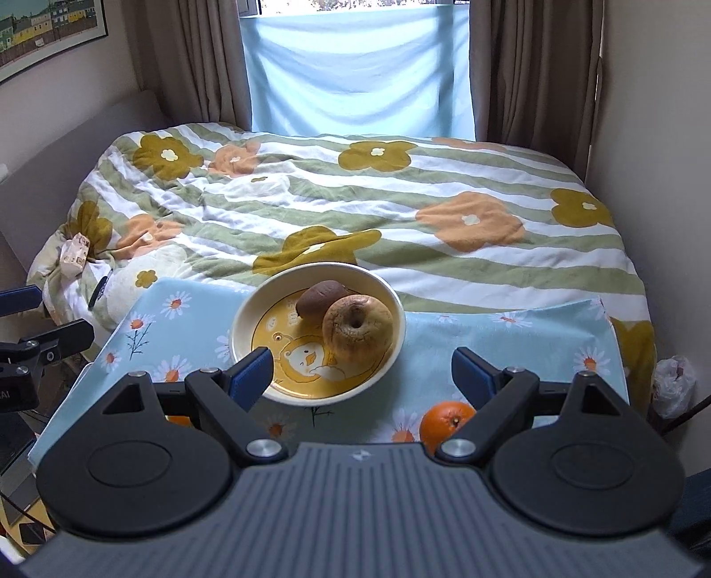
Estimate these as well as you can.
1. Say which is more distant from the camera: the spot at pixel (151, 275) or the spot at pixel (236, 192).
spot at pixel (236, 192)
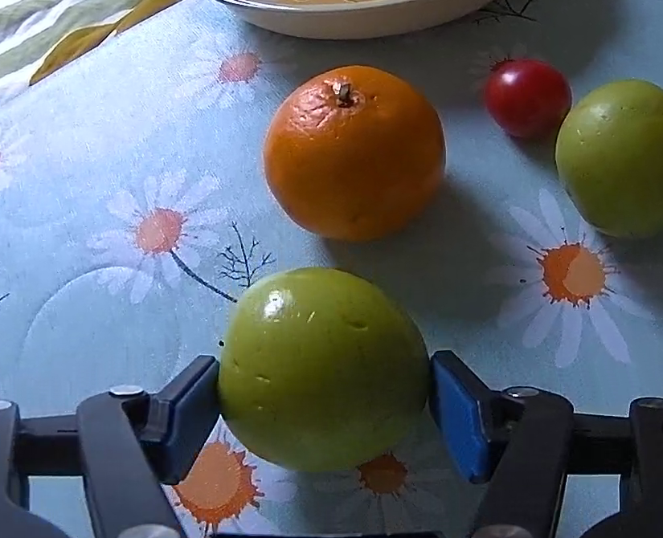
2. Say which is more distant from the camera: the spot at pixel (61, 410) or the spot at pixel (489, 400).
spot at pixel (61, 410)
